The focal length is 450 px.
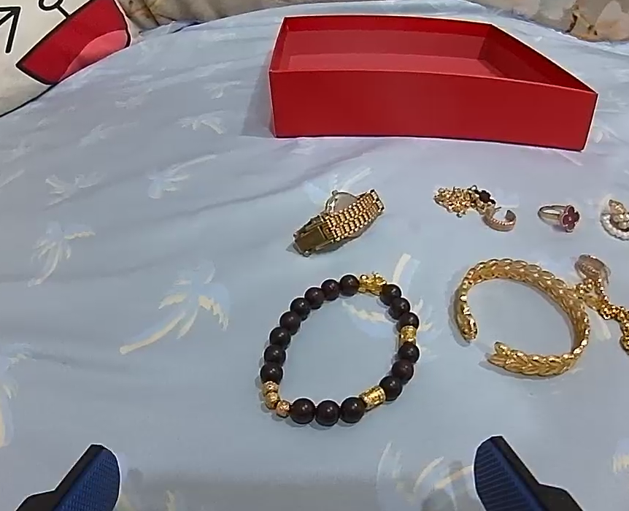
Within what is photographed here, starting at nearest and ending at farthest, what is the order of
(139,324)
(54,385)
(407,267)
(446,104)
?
(54,385) → (139,324) → (407,267) → (446,104)

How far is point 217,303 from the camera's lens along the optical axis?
183mm

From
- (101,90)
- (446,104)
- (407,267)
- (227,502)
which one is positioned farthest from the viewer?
(101,90)

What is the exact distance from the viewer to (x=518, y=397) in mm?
144

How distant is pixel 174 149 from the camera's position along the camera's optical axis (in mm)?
303

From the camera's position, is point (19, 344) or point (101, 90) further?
point (101, 90)

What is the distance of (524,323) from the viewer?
171mm

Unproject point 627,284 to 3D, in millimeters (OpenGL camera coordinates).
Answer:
(160, -9, -189)

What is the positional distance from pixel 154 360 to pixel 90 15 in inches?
22.13

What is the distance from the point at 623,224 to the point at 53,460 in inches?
12.03

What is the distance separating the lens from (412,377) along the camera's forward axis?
0.503 feet

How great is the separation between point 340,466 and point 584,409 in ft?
0.305

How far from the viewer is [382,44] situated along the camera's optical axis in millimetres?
480

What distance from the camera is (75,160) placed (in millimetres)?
307

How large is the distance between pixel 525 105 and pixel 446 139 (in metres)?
0.066

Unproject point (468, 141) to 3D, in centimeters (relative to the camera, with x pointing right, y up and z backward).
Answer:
(11.0, 8.4, -30.4)

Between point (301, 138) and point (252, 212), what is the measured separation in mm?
97

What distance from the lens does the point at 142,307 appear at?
18.2cm

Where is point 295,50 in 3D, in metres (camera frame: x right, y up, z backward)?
(-0.019, 0.238, -0.480)

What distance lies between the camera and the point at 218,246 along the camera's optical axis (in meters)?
0.212

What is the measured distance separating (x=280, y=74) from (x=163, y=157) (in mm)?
98

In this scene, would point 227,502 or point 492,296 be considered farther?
point 492,296

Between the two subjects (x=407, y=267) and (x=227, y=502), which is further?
(x=407, y=267)
